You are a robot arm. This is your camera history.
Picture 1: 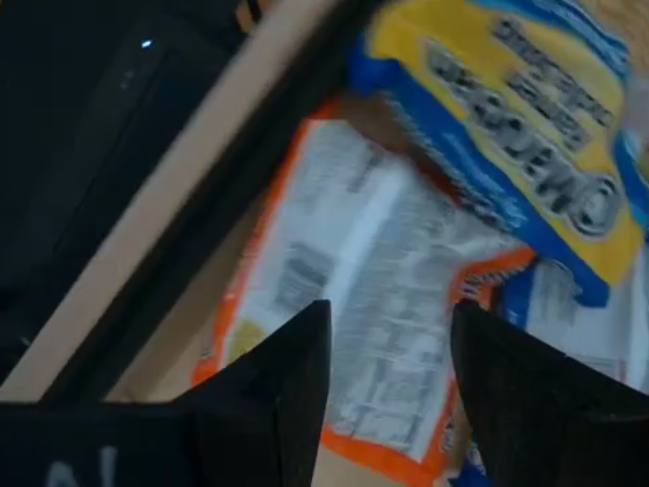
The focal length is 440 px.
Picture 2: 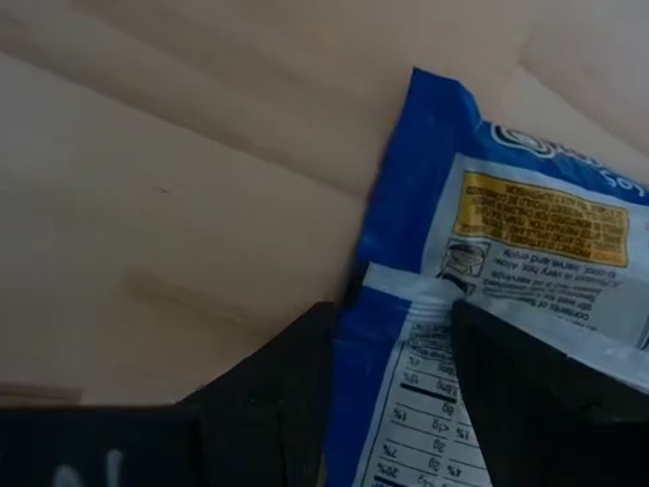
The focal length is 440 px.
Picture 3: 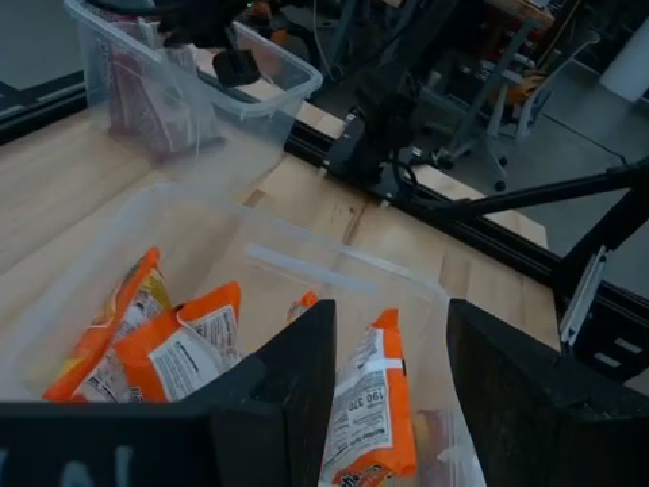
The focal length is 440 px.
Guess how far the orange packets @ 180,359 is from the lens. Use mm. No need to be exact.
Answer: 287 mm
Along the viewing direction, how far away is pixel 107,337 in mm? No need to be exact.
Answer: 268 mm
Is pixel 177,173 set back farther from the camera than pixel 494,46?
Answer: No
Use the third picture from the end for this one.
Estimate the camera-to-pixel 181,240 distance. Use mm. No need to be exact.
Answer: 184 mm
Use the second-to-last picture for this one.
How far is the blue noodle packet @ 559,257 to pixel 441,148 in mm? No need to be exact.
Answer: 40 mm
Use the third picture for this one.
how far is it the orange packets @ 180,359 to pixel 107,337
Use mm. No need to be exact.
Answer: 45 mm
